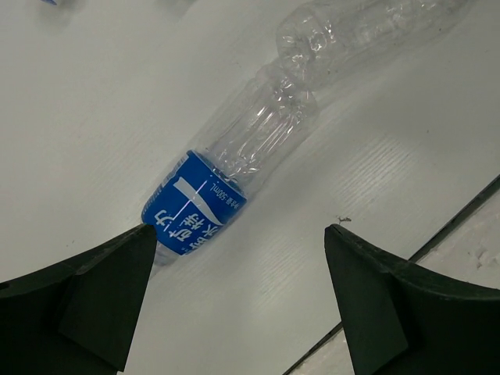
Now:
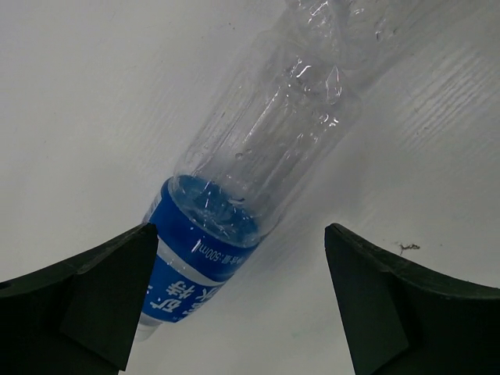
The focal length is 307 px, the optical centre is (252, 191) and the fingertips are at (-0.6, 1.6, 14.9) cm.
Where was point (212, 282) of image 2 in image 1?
[215, 220]
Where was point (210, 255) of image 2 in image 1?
[220, 194]
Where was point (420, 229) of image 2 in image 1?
[351, 207]
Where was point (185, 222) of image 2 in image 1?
[207, 170]
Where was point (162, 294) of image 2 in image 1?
[180, 224]
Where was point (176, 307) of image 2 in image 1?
[187, 237]
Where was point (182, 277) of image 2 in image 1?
[197, 211]
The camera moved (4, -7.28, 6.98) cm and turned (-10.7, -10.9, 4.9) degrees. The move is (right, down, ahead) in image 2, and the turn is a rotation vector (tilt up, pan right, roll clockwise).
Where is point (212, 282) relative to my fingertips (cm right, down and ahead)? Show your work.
Match in image 1: (215, 220)
Lens distortion: small
With the camera's turn undone = (215, 220) rotated by (10.7, 10.9, -4.9) degrees = (274, 163)
Shift in y = 163 - 282 = -119 px
Pixels from centre = 163 - 191 = -28 px
Depth = (focal length · move down - pixels from centre · move ahead) / shift = (307 · (-7.28) - (-28) · 6.98) / (-119) = (-2234.96 - (-195.44)) / (-119) = -2039.52 / (-119) = 17.1 cm
Right of the camera = (x - centre x) · depth / focal length = (212 - 252) · 17.1 / 307 = -2.2 cm
Down from the camera = (y - centre y) · depth / focal length = (282 - 191) · 17.1 / 307 = 5.1 cm
From the fingertips = (right, down, depth) - fingertips = (-2.2, 5.1, 17.1) - (-0.6, 1.6, 14.9) = (-1.6, 3.5, 2.2) cm
Between the fingers? no
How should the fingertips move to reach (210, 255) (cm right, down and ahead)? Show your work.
Match in image 1: (220, 194)
Lens distortion: small
With the camera's turn undone = (220, 194) rotated by (10.7, 10.9, -4.9) degrees = (277, 136)
Shift in y = 136 - 255 = -119 px
Pixels from centre = 136 - 191 = -55 px
Depth = (focal length · move down - pixels from centre · move ahead) / shift = (307 · (-7.28) - (-55) · 6.98) / (-119) = (-2234.96 - (-383.9)) / (-119) = -1851.06 / (-119) = 15.6 cm
Right of the camera = (x - centre x) · depth / focal length = (210 - 252) · 15.6 / 307 = -2.1 cm
Down from the camera = (y - centre y) · depth / focal length = (255 - 191) · 15.6 / 307 = 3.3 cm
From the fingertips = (right, down, depth) - fingertips = (-2.1, 3.3, 15.6) - (-0.6, 1.6, 14.9) = (-1.5, 1.7, 0.7) cm
Between the fingers? maybe
